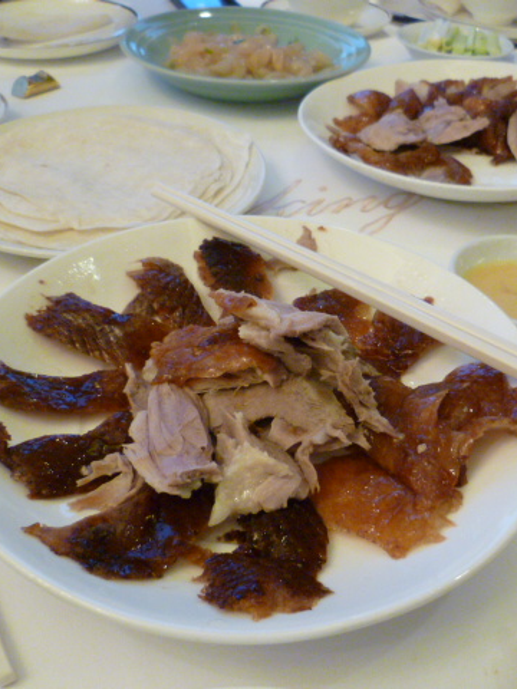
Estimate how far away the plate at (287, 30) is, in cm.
66.7
